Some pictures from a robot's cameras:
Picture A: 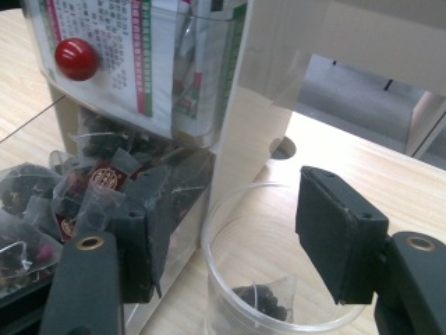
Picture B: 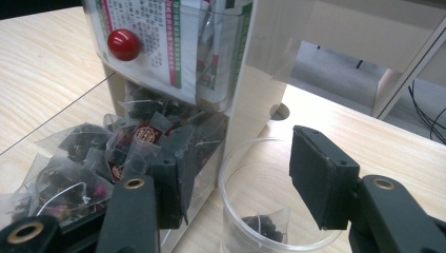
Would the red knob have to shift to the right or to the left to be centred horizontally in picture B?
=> Right.
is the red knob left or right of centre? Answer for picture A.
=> Left.
